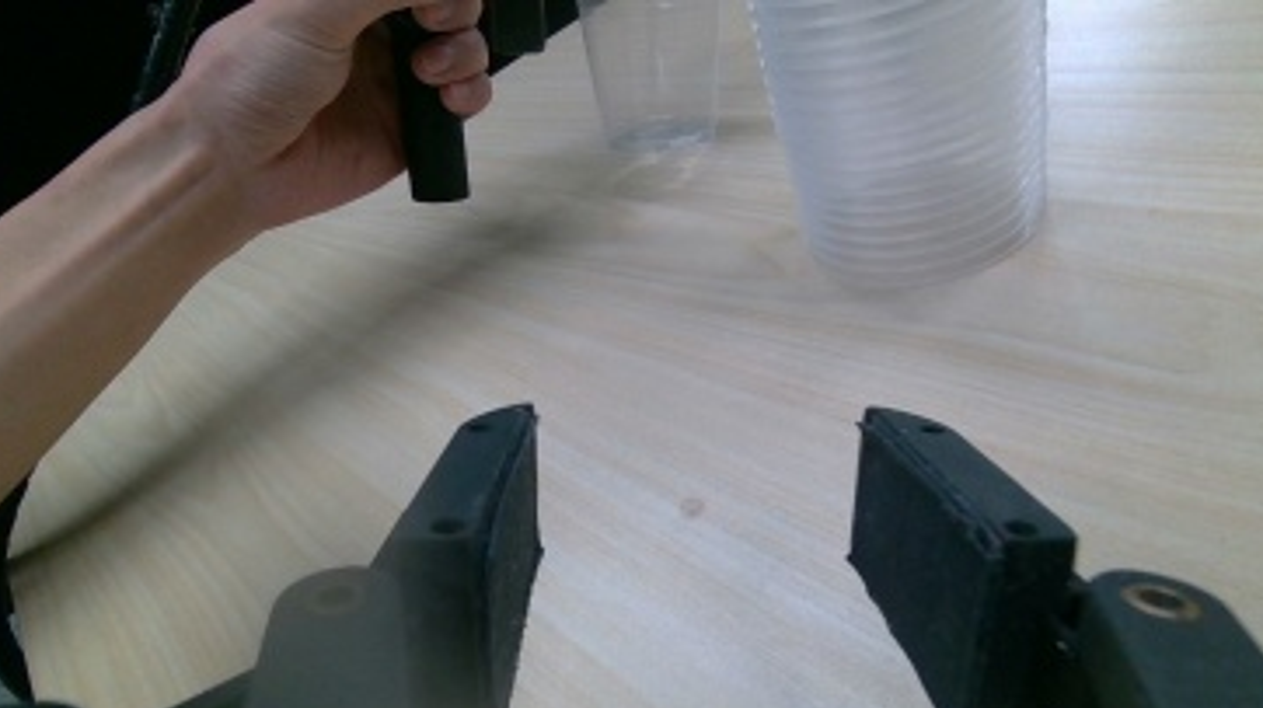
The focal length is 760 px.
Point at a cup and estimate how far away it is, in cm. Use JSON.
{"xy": [905, 78], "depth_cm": 17.5}
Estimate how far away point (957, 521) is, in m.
0.078
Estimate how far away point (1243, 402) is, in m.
0.151
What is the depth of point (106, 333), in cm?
25.8
